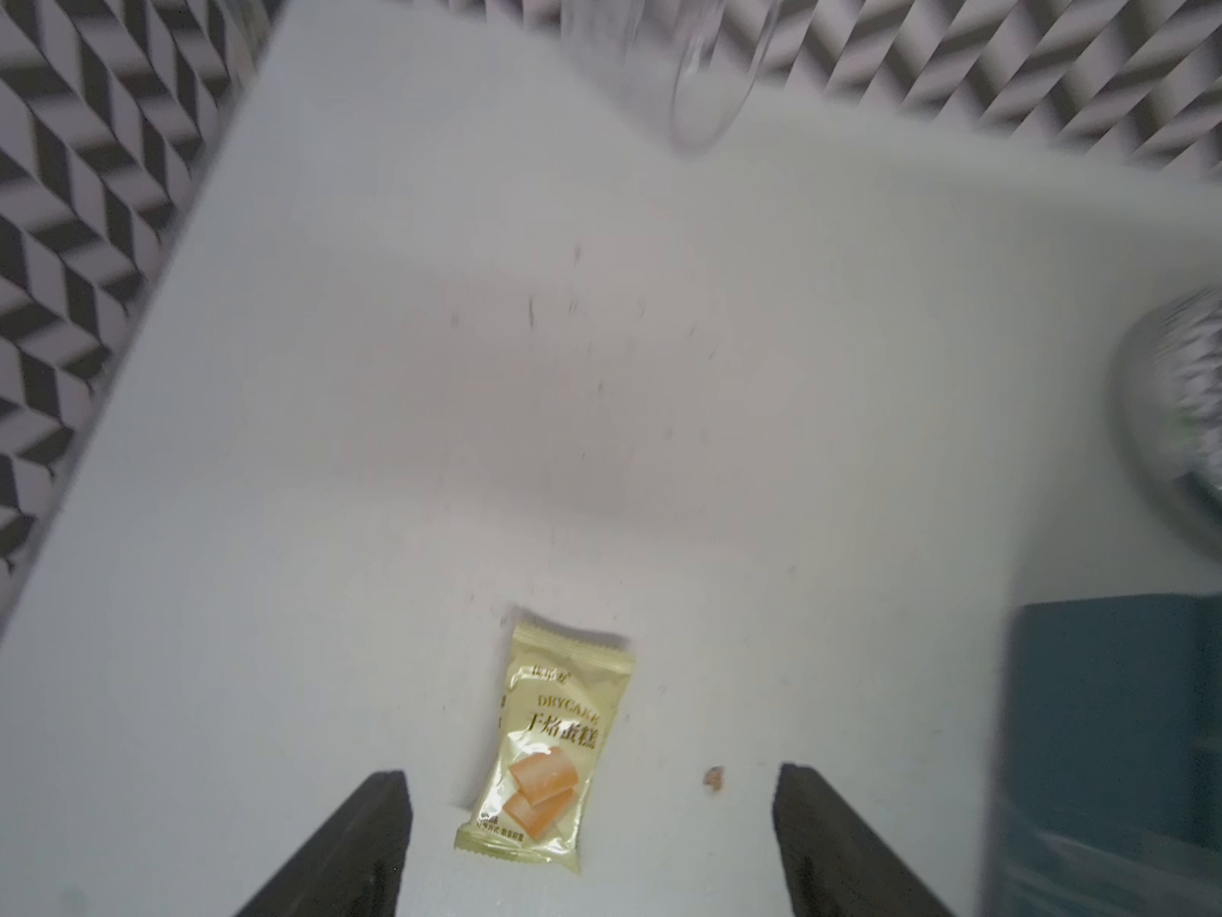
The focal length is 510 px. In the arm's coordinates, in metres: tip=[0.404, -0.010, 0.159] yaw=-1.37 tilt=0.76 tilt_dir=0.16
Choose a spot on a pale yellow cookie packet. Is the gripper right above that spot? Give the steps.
Pale yellow cookie packet: pixel (544, 739)
Going straight down, the gripper lands at: (528, 681)
Offset right in the picture ~ 0.007 m
Offset up in the picture ~ -0.024 m
Picture right, in the arm's axes = (cos(yaw), sin(yaw)) = (cos(-1.37), sin(-1.37)) = (0.199, -0.980)
Picture up, in the arm's axes = (-sin(yaw), cos(yaw)) = (0.980, 0.199)
Move = offset right * picture right + offset up * picture up = 0.007 * (0.199, -0.980) + (-0.024) * (0.980, 0.199) = (-0.022, -0.012) m
Goal = tip + move = (0.404, -0.010) + (-0.022, -0.012) = (0.382, -0.022) m
Length of the move = sqrt((-0.022)**2 + (-0.012)**2) = 0.025 m
Lined up (within 0.02 m)? 0.025 >= 0.02, so no
